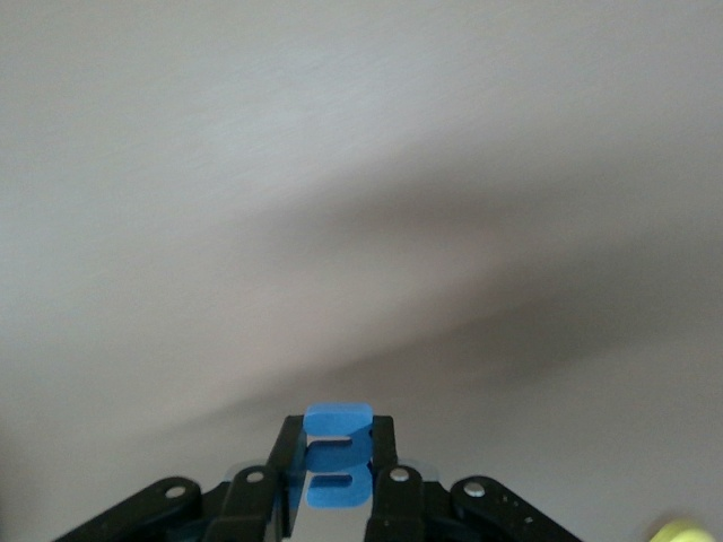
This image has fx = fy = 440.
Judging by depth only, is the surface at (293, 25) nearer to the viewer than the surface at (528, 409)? Yes
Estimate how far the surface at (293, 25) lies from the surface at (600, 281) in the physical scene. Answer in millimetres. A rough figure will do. Close to 165 mm.
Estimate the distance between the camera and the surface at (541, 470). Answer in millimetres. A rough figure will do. Somewhere near 214 mm.
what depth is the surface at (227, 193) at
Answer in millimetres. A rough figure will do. About 186 mm from the camera.
